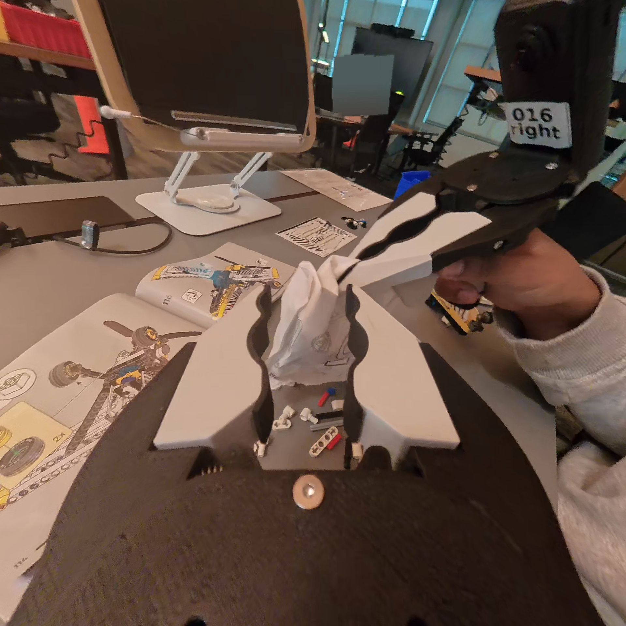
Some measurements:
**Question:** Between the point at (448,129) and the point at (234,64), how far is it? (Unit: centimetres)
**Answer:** 456.8 cm.

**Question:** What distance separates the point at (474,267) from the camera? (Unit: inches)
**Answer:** 7.3 in.

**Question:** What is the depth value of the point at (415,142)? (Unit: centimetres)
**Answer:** 440.5 cm.

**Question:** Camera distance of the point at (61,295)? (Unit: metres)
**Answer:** 0.268 m.

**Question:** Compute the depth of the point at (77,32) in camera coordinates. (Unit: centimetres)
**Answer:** 105.0 cm.

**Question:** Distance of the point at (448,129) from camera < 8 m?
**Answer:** Yes.

